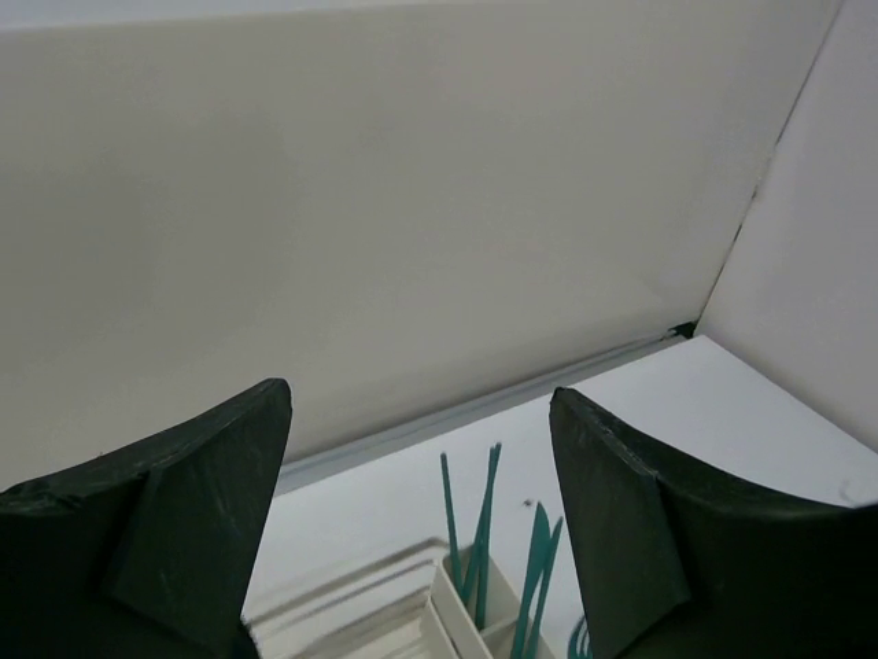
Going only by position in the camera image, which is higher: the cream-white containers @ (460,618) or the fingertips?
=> the fingertips
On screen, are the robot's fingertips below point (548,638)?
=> no
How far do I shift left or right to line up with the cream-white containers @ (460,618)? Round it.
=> right by 2 centimetres
